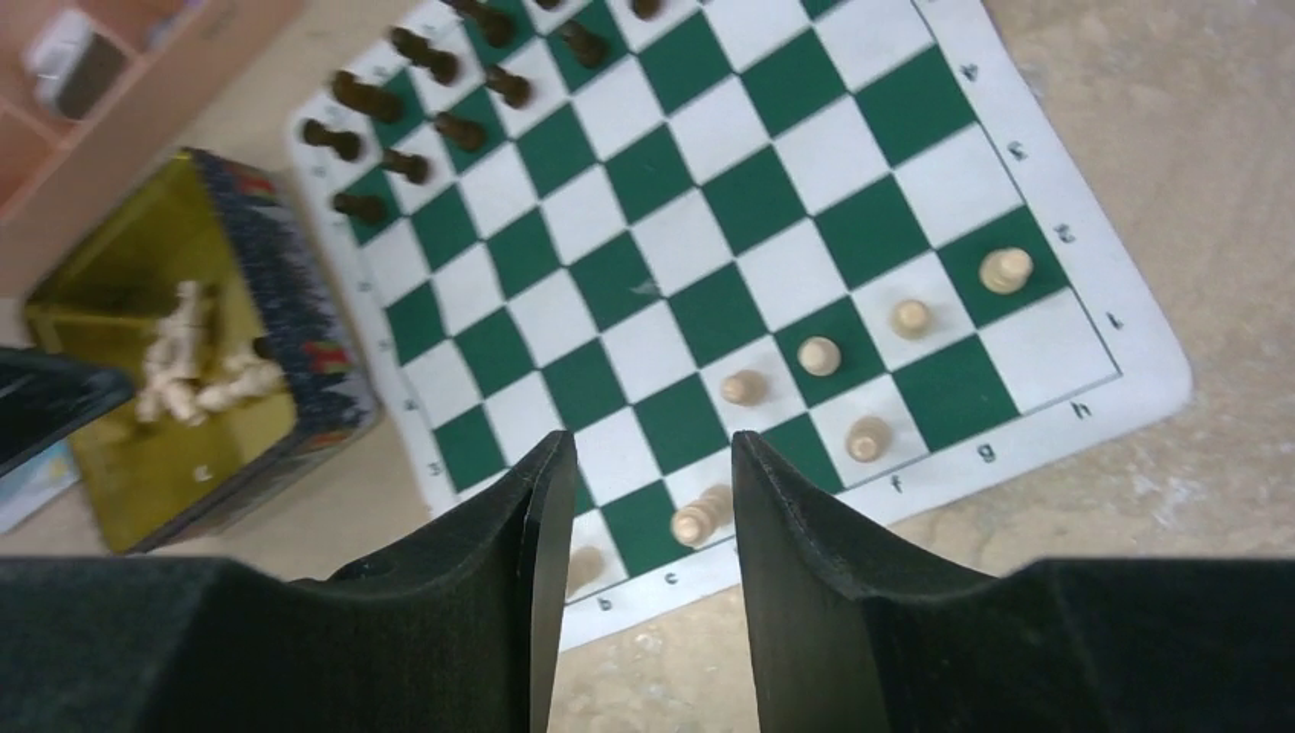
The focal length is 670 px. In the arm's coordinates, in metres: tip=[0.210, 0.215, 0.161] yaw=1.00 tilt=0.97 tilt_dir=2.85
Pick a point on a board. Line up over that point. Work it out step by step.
Board: pixel (767, 179)
Where the gripper would land: (784, 418)
Gap right in the image ~ -0.006 m
Gap up in the image ~ 0.104 m
Image right, in the arm's axes = (cos(yaw), sin(yaw)) = (cos(1.00), sin(1.00)) = (0.540, 0.841)
Image up, in the arm's axes = (-sin(yaw), cos(yaw)) = (-0.841, 0.540)
Move = gap right * image right + gap up * image up = -0.006 * (0.540, 0.841) + 0.104 * (-0.841, 0.540) = (-0.091, 0.051) m
New position = tip + move = (0.210, 0.215) + (-0.091, 0.051) = (0.119, 0.266) m
Distance to move = sqrt((-0.091)**2 + 0.051**2) = 0.104 m
Lined up before the move (within 0.02 m)? 0.104 >= 0.02, so no
